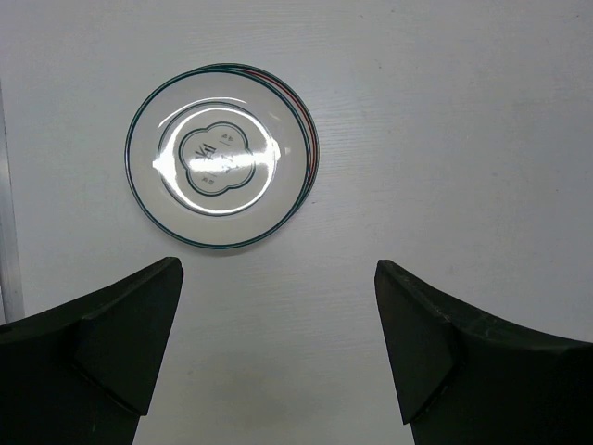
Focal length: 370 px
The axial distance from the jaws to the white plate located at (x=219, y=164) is 19.9 centimetres.
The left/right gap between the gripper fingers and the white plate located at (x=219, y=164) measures 6.7 centimetres to the left.
